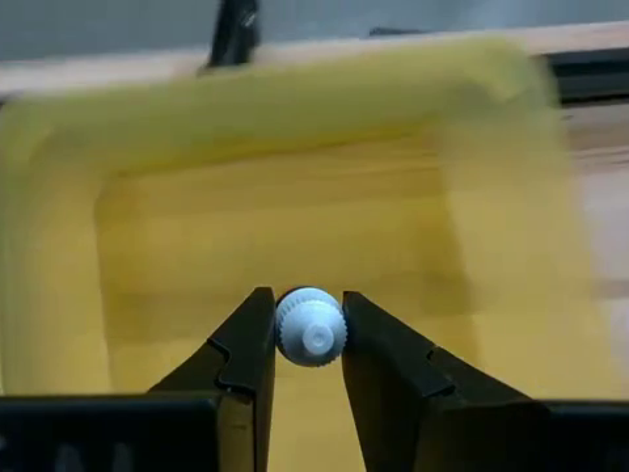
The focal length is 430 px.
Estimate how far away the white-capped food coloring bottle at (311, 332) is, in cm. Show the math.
True span ≈ 1.8 cm
Edges: (311, 287), (311, 366)
Apparent span = 366 − 287 = 79 px
Distance from the camera = focal length × true span ÷ apparent span = 430 × 1.8 ÷ 79 = 9.8 cm
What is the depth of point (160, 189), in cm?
20.0
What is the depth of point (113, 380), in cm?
18.7
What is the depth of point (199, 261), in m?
0.195
